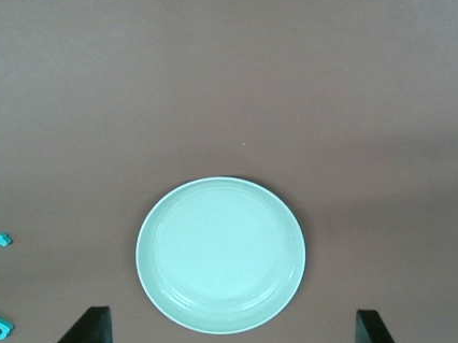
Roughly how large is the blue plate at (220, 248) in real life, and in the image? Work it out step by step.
Real size: about 19.7 cm
Opposite edges: (137, 255), (304, 255)
Apparent size = 304 - 137 = 167 px
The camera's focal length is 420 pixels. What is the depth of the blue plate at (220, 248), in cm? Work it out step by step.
Distance from the camera = focal length * real size / apparent size = 420 * 19.7 / 167 = 49.5 cm
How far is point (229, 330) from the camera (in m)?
0.51
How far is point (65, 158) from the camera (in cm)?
48.1
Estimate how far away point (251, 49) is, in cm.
46.4
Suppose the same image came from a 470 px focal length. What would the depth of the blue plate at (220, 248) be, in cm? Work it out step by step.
Distance from the camera = focal length * real size / apparent size = 470 * 19.7 / 167 = 55.4 cm
